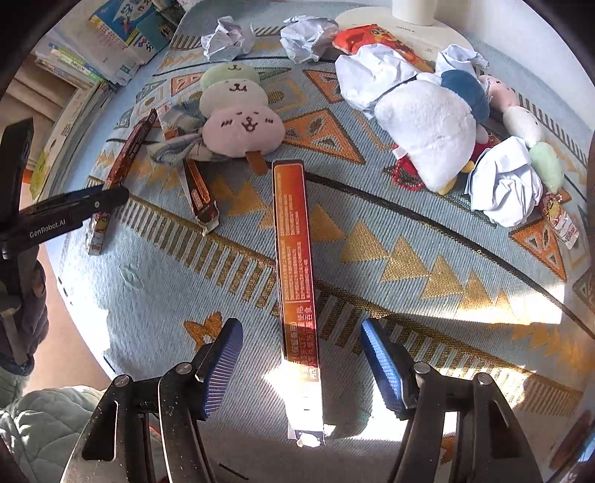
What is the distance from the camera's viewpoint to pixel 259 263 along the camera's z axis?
0.137m

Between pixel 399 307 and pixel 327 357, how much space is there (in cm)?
5.0

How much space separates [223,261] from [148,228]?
8.8cm

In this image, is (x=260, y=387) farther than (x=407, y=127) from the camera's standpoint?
Yes

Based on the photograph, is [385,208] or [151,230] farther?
[151,230]

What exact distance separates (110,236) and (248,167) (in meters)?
0.169

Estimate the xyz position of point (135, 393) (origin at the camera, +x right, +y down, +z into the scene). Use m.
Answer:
(-0.063, 0.050, 0.061)

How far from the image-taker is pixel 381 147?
0.423 feet

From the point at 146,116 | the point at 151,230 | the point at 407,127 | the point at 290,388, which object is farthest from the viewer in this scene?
the point at 146,116

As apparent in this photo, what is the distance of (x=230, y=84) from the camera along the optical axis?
0.392ft

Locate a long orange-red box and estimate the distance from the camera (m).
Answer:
(296, 253), 0.114 m

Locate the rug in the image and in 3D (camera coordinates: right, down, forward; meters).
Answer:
(409, 260), at (0.062, -0.001, 0.119)

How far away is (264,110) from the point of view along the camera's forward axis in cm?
12.3

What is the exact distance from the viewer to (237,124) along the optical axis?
116mm

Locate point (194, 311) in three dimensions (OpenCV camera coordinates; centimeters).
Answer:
(-7.3, 3.4, 14.4)

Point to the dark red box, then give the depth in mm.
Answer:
(123, 167), 173 mm

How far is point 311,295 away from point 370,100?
10.9 cm

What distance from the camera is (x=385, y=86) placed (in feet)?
0.292

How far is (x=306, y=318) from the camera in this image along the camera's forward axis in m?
0.110

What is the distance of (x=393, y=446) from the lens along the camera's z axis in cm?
10.4
